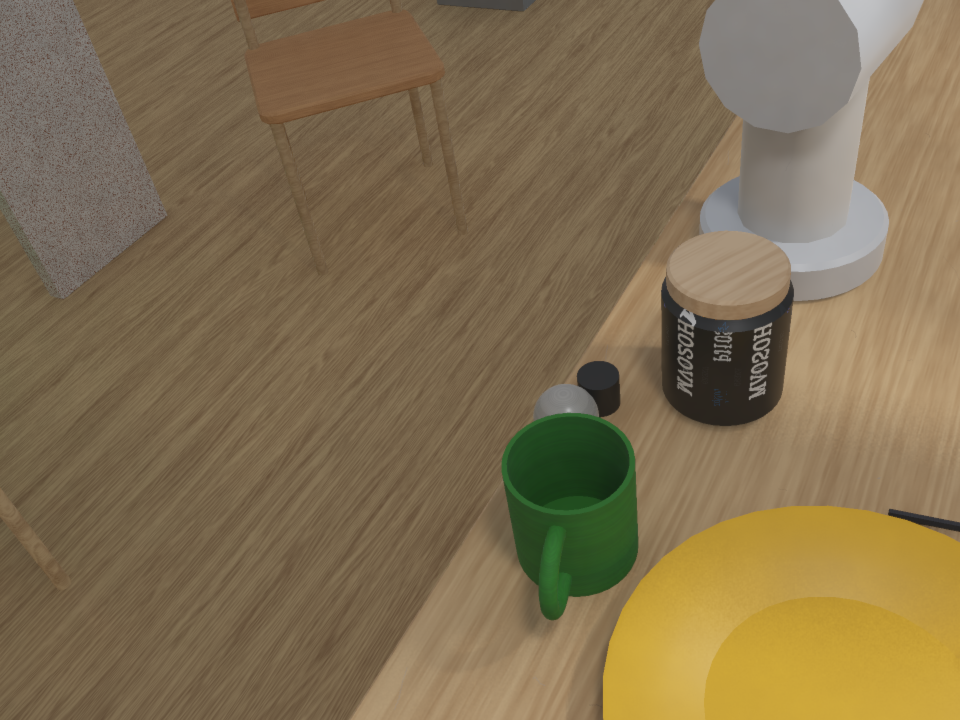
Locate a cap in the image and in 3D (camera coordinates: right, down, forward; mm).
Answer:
(601,385), at (81, 17, 611)

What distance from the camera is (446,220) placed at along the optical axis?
2.479 metres

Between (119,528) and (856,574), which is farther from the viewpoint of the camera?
(119,528)

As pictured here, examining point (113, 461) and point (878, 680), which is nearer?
point (878, 680)

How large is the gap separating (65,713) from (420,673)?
1.310 m

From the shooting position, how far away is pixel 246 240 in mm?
2544

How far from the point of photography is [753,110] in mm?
608

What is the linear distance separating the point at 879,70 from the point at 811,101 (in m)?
0.405

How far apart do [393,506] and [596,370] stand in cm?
121.6

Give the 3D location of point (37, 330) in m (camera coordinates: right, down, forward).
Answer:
(-1.138, -0.076, 2.370)

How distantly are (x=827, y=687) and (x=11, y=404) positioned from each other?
2.129m

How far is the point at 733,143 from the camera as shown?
855 millimetres

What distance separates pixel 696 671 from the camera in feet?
1.569

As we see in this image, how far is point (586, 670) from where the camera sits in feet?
1.619

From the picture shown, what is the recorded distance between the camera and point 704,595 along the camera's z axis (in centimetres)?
50.4

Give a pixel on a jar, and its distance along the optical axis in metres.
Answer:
(725,327), 0.544 metres

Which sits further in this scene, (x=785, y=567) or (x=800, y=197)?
(x=800, y=197)

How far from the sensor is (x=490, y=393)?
1971mm

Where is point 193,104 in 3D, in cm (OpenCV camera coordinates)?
(-100.5, -89.6, 323.2)
